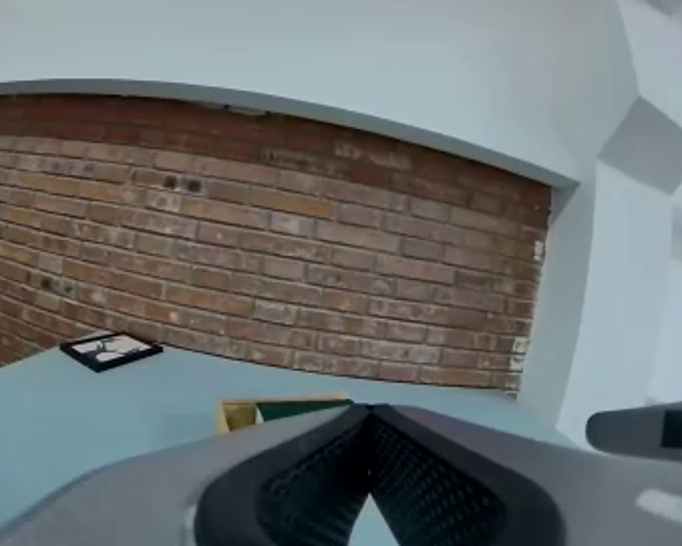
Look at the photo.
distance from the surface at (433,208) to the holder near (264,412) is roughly 664 mm
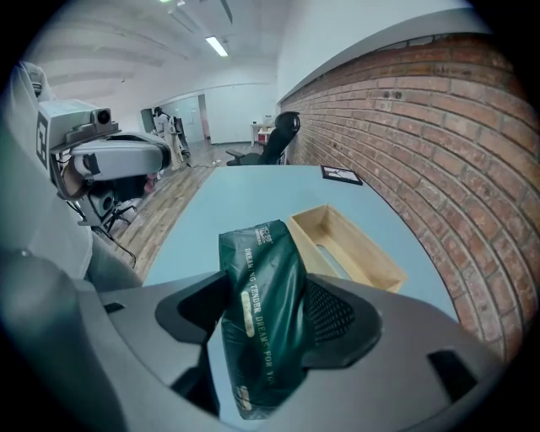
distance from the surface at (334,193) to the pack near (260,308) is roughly 499 mm
